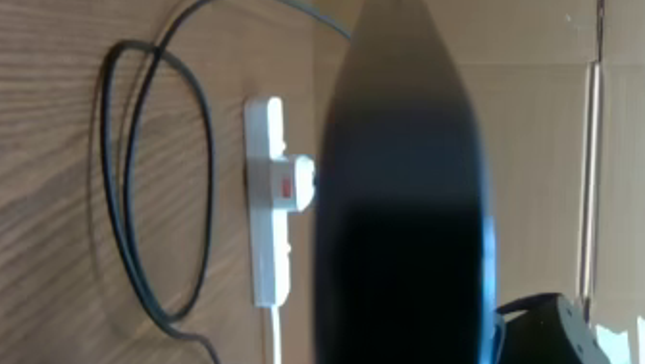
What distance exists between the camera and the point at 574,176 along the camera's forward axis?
962mm

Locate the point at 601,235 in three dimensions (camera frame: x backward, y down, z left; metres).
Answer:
(-0.973, 0.088, -0.453)

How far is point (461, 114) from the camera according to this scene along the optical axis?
64 mm

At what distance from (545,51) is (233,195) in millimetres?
601

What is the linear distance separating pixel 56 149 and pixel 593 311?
3.055ft

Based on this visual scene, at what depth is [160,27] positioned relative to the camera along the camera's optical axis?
40.9 cm

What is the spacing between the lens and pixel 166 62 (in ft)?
1.374

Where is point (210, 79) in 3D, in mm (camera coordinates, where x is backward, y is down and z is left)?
(-507, -81, 87)

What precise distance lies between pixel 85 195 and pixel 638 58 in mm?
868

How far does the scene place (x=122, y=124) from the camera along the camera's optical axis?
1.179 ft

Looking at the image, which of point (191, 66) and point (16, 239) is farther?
point (191, 66)

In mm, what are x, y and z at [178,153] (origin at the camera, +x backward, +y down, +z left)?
(-438, -20, 96)

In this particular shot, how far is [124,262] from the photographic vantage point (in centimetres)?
35.3

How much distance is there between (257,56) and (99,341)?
37.7cm

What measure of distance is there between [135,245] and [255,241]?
0.842ft

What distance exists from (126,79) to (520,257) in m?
0.792

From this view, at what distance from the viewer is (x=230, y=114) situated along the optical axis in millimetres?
552

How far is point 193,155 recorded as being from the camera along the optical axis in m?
0.467

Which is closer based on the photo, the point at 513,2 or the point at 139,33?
the point at 139,33

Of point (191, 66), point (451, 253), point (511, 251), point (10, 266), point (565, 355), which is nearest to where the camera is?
point (451, 253)

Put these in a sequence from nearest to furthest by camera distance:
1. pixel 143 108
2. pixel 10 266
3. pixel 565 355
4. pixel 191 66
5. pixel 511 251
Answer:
pixel 10 266, pixel 565 355, pixel 143 108, pixel 191 66, pixel 511 251

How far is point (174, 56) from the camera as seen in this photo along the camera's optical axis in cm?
42.1

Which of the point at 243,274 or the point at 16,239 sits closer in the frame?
the point at 16,239
